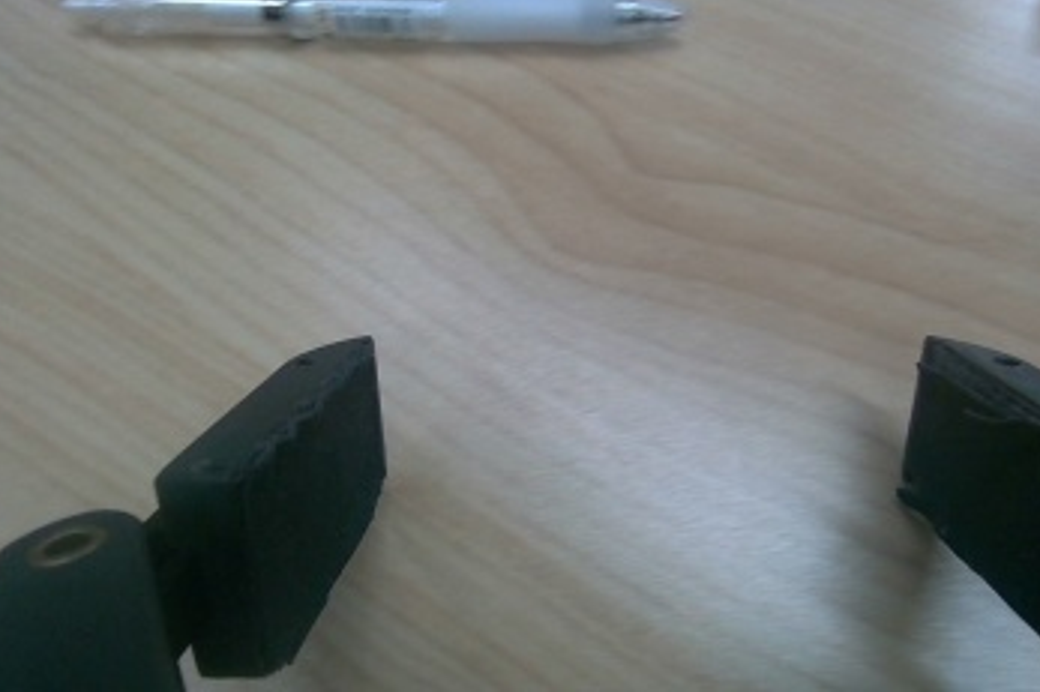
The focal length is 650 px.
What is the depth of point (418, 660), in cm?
9.2
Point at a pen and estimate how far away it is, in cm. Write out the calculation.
Pixel: (373, 13)
Opposite edges: (61, 7), (681, 18)
Size in the image = sqrt((681 - 61)^2 + (18 - 7)^2) = 620 px
Real size: about 14.9 cm
Distance from the camera = focal length * real size / size in the image = 650 * 14.9 / 620 = 15.6 cm
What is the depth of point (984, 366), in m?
0.077
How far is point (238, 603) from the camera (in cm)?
6.2
